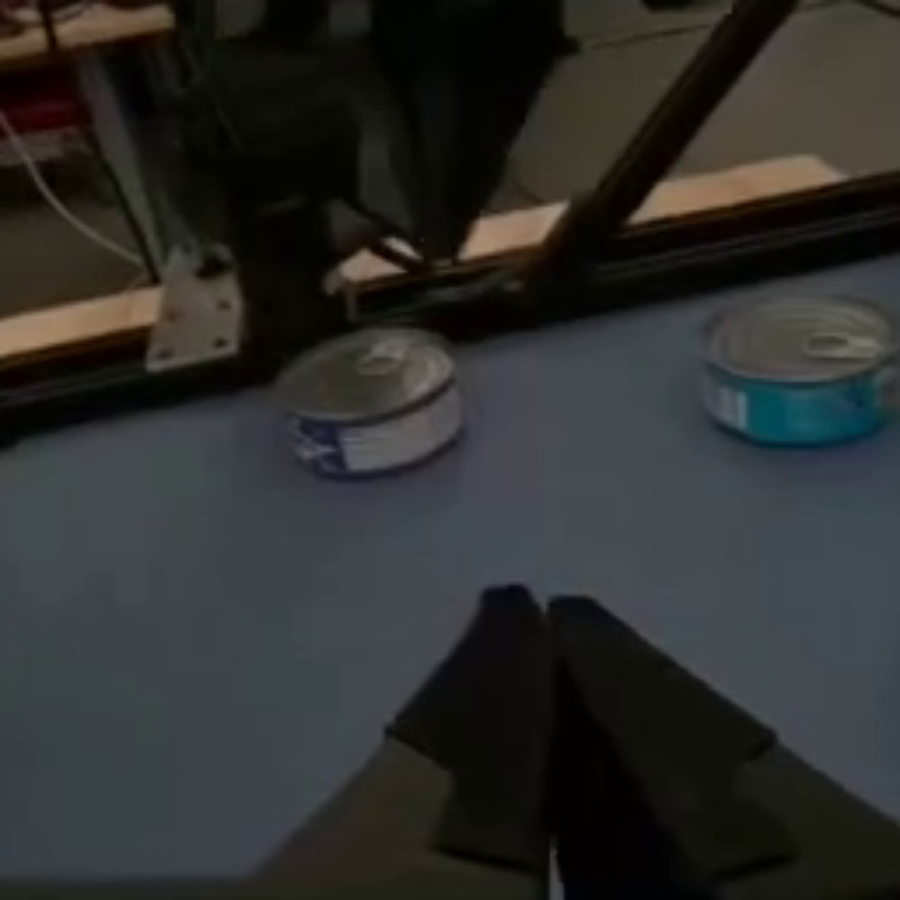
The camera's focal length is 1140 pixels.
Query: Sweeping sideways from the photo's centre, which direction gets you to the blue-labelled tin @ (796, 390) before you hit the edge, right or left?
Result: Right.
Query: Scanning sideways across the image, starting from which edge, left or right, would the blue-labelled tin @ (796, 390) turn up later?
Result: Left.
